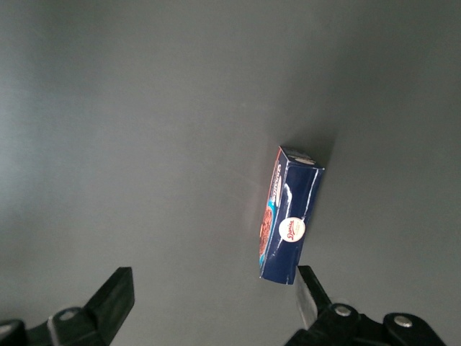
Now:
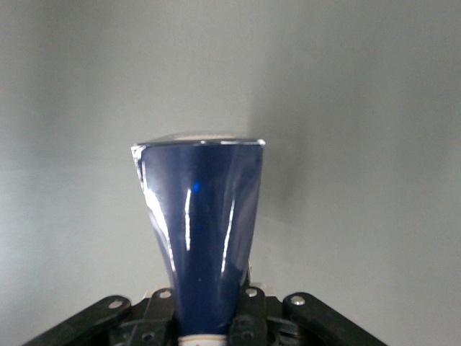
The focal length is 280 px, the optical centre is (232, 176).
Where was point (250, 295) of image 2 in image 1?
on the gripper
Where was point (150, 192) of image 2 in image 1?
moved
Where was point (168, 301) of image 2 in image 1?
on the gripper
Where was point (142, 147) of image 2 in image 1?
moved
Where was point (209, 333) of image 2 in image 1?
moved
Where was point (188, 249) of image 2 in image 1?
moved
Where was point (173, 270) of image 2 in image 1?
moved
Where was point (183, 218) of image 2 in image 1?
moved
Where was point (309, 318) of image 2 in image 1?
on the gripper
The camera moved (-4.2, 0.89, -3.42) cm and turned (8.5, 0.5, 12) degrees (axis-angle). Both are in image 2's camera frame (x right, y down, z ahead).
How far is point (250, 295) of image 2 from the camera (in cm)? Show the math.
Same point in image 1: it moves with the camera, so can't triangulate
Estimated depth ≈ 11.5 cm
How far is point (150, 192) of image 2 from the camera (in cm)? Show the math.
Same point in image 1: it moved, so can't triangulate
Estimated depth ≈ 10.8 cm
